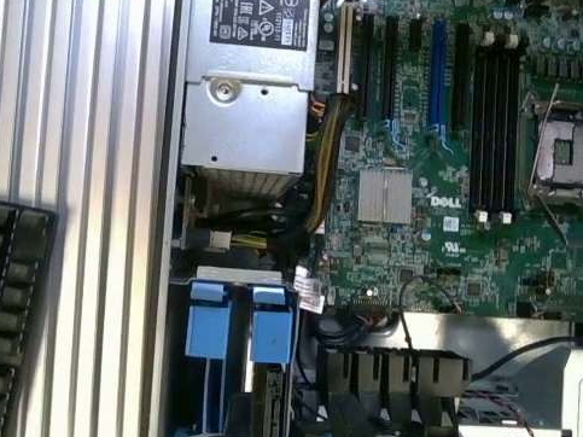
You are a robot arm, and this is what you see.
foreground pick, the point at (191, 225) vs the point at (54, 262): point at (191, 225)
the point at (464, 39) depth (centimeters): 40.6
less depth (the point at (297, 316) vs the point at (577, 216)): point at (297, 316)
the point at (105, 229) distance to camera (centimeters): 39.0
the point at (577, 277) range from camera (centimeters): 41.4
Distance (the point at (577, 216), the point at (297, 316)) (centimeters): 29.4
